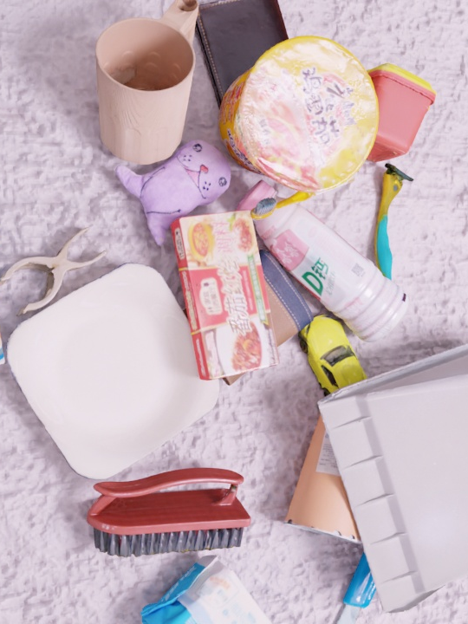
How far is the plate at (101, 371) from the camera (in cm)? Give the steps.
Opposite edges: (36, 416), (189, 324)
Actual size parallel to the image plane: about 16.4 cm
Size in the image = sqrt((189 - 36)^2 + (416 - 324)^2) = 179 px
Focal length: about 800 px
Depth = focal length * actual size / size in the image = 800 * 16.4 / 179 = 73.3 cm
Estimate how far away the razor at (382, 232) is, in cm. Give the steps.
Opposite edges: (399, 170), (383, 274)
Actual size parallel to the image plane: about 11.4 cm
Size in the image = sqrt((399 - 383)^2 + (274 - 170)^2) = 105 px
Depth = focal length * actual size / size in the image = 800 * 11.4 / 105 = 86.9 cm
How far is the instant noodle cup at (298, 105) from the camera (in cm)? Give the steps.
Opposite edges: (220, 116), (379, 116)
Actual size parallel to the image plane: about 15.3 cm
Size in the image = 379 - 220 = 159 px
Depth = focal length * actual size / size in the image = 800 * 15.3 / 159 = 77.0 cm
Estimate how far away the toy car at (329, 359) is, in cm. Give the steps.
Opposite edges: (313, 317), (345, 386)
Actual size parallel to the image plane: about 7.9 cm
Size in the image = sqrt((345 - 313)^2 + (386 - 317)^2) = 76 px
Depth = focal length * actual size / size in the image = 800 * 7.9 / 76 = 83.2 cm
